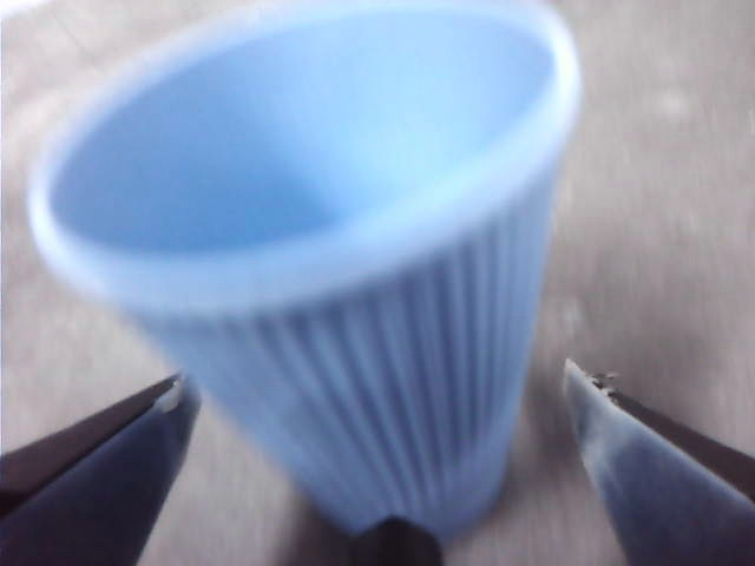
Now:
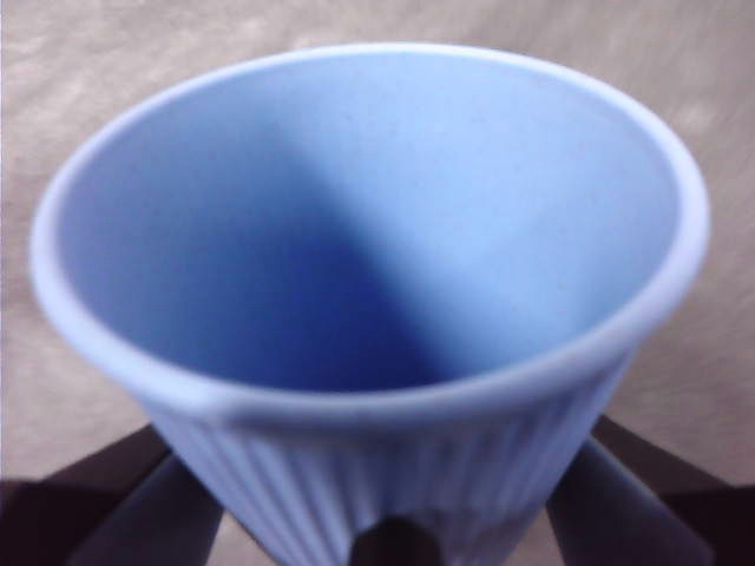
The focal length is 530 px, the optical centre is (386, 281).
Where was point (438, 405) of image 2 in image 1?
moved
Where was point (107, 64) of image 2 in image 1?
[72, 102]
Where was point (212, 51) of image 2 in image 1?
hidden
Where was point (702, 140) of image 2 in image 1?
[683, 125]
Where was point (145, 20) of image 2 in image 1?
[116, 65]
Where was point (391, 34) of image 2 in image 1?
hidden
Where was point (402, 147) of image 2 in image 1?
out of view
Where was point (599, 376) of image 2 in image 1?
on the gripper
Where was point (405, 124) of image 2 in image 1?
out of view
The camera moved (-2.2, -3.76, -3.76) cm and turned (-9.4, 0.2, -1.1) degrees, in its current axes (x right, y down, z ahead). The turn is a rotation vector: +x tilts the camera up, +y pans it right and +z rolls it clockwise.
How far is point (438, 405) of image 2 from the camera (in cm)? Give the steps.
In image 1: it moved, so can't triangulate
Depth by eye ≈ 4.7 cm
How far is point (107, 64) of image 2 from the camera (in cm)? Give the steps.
In image 1: (72, 102)
Lens distortion: small
Corrected for the turn = (72, 102) rotated by (9.4, -0.2, 1.1) degrees = (51, -9)
Parallax in y = -9 − 64 = -73 px
Pixels from centre = -9 − 281 = -290 px
Depth = (focal length × move down − pixels from centre × move ahead) / parallax = (530 × (-3.76) − (-290) × (-3.76)) / (-73) = (-1992.8 − 1090.4) / (-73) = -3083.2 / (-73) = 42.2 cm
